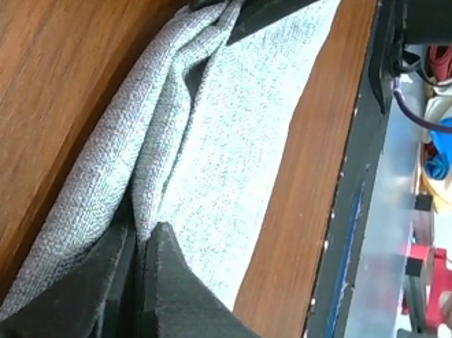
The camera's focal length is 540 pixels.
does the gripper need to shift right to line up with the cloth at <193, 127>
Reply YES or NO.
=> YES
